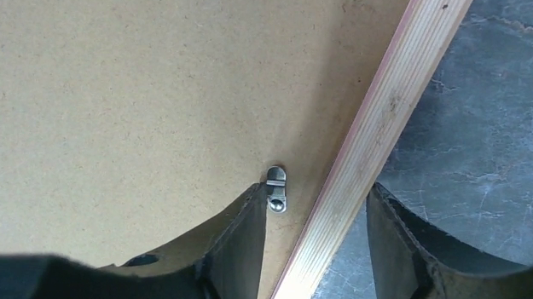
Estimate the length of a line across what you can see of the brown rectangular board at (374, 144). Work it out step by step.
Actual span ≈ 1.6 cm
Edge pixels: (348, 131), (389, 152)
Apparent span = √((389 - 348)² + (152 - 131)²) = 46 px
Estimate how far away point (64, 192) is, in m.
0.173
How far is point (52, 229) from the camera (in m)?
0.185
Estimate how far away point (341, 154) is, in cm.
13.6
